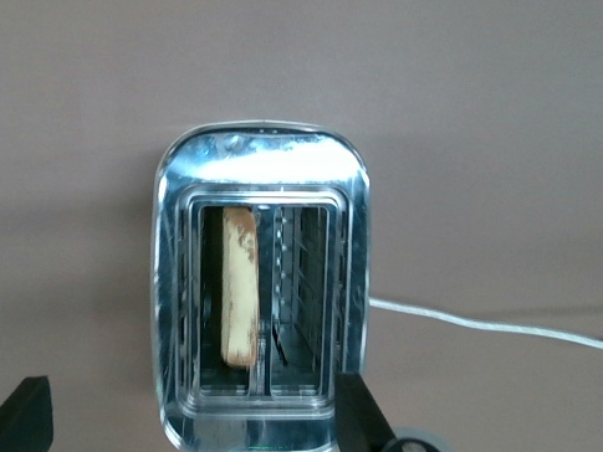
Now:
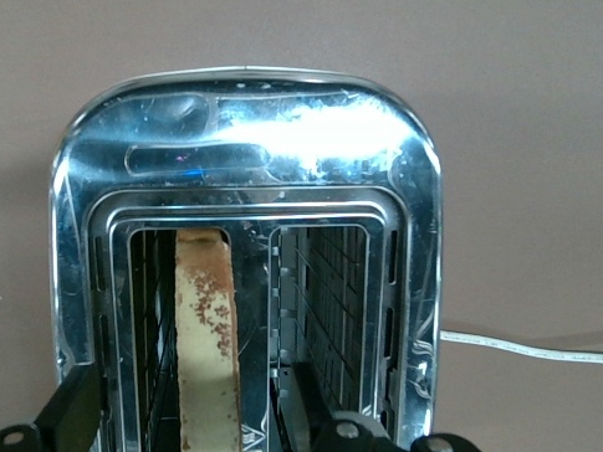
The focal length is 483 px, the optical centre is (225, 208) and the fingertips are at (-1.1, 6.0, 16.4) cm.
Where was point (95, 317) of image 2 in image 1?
[178, 254]
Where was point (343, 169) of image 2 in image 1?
[315, 176]
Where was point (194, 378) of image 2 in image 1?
[236, 274]
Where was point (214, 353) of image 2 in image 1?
[246, 261]
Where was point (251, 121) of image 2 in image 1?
[266, 149]
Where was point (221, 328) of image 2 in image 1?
[250, 250]
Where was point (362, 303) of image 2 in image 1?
[326, 252]
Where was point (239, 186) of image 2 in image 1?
[259, 183]
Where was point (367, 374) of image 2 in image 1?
[328, 291]
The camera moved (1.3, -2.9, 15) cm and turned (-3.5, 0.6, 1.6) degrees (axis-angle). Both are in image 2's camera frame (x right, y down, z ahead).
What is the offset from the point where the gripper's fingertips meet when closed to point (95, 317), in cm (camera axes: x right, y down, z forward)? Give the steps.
Match in image 1: (178, 254)
Lens distortion: small
Corrected for the turn = (178, 254) rotated by (3.5, -0.6, -1.6) degrees = (174, 226)
Parallax in y = 226 − 317 = -91 px
Pixels from centre = 226 − 208 = 18 px
Depth = (focal length × move down − pixels from centre × move ahead) / parallax = (483 × (-2.9) − 18 × 15) / (-91) = (-1400.7 − 270) / (-91) = -1670.7 / (-91) = 18.4 cm
Right of the camera = (x − centre x) × depth / focal length = (95 − 225) × 18.4 / 483 = -5.0 cm
Down from the camera = (y − centre y) × depth / focal length = (317 − 208) × 18.4 / 483 = 4.2 cm
From the fingertips = (right, down, depth) − fingertips = (-5.0, 4.2, 18.4) − (-1.1, 6.0, 16.4) = (-3.9, -1.8, 2.0) cm
If I closed now, would that point be between the fingertips? no
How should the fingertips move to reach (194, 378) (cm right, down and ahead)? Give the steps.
Match in image 1: (236, 274)
Lens distortion: small
Corrected for the turn = (236, 274) rotated by (3.5, -0.6, -1.6) degrees = (232, 244)
Parallax in y = 244 − 378 = -134 px
Pixels from centre = 244 − 208 = 36 px
Depth = (focal length × move down − pixels from centre × move ahead) / parallax = (483 × (-2.9) − 36 × 15) / (-134) = (-1400.7 − 540) / (-134) = -1940.7 / (-134) = 14.5 cm
Right of the camera = (x − centre x) × depth / focal length = (194 − 225) × 14.5 / 483 = -0.9 cm
Down from the camera = (y − centre y) × depth / focal length = (378 − 208) × 14.5 / 483 = 5.1 cm
From the fingertips = (right, down, depth) − fingertips = (-0.9, 5.1, 14.5) − (-1.1, 6.0, 16.4) = (0.2, -0.9, -1.9) cm
If I closed now, would that point be between the fingertips? maybe
